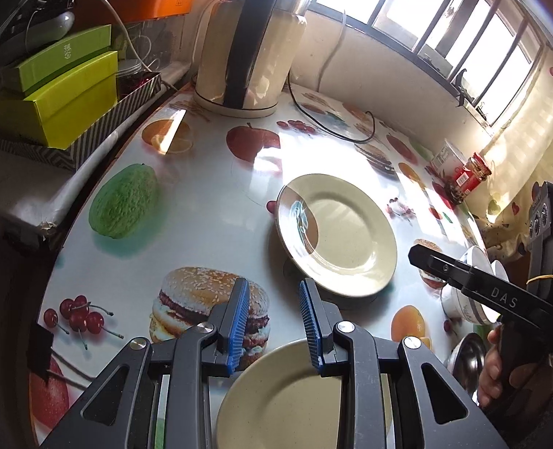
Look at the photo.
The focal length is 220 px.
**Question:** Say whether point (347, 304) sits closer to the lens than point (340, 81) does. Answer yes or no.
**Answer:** Yes.

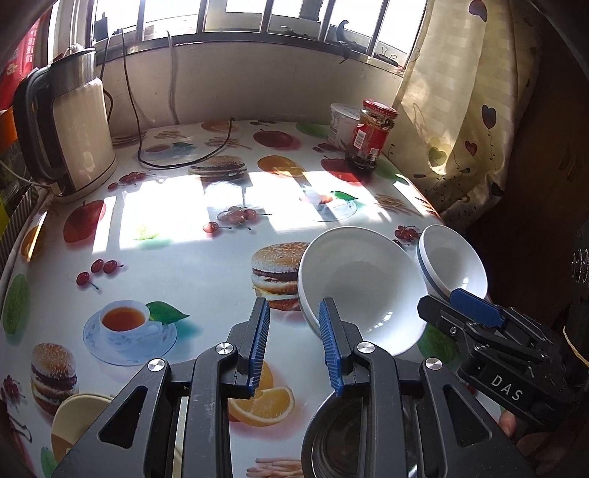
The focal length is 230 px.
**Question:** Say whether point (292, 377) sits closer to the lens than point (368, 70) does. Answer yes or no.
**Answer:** Yes.

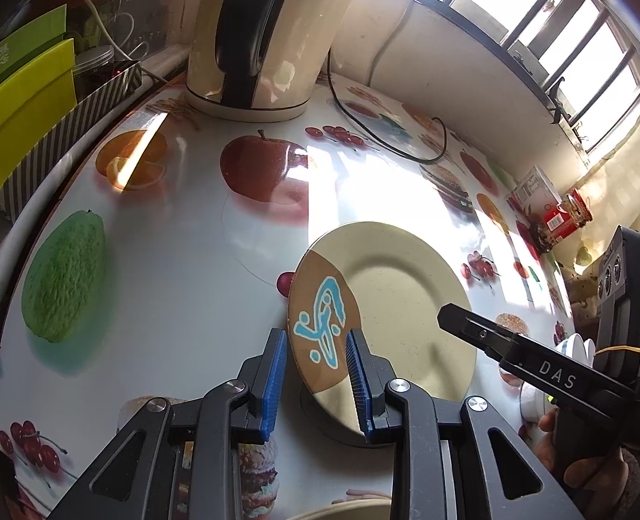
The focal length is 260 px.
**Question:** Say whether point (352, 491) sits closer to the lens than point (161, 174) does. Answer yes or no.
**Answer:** Yes.

